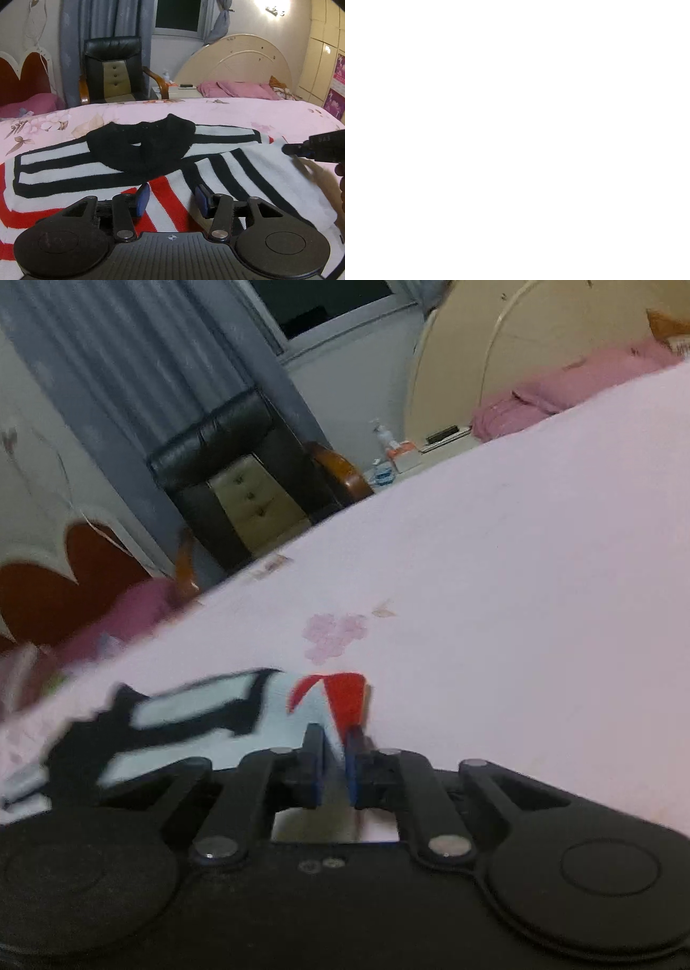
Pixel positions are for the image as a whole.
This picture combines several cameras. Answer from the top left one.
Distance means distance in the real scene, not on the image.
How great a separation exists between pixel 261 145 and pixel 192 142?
108mm

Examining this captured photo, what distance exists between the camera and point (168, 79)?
144.6cm

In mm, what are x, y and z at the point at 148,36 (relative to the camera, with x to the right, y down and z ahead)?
(-197, -909, 1053)

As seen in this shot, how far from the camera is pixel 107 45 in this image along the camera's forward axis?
89.5 cm

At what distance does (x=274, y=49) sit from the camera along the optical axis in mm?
1443

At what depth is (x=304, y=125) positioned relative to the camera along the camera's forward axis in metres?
0.338

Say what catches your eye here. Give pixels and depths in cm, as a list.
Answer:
- bed (248, 110): 34.5 cm
- sweater (108, 163): 17.6 cm
- black collar (140, 144): 20.8 cm

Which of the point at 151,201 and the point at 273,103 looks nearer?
the point at 151,201

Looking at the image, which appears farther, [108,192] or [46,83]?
[46,83]

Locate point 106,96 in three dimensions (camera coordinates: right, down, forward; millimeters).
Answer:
(-478, -388, 1054)

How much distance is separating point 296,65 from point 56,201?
9.704 feet

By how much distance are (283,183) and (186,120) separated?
0.173m

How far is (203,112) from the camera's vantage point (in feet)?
0.987

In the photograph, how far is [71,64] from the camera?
0.978 metres

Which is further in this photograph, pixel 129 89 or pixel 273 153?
pixel 129 89

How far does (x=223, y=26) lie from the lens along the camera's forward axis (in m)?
1.170

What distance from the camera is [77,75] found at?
3.460 ft

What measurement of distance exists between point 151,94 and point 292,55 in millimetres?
2201
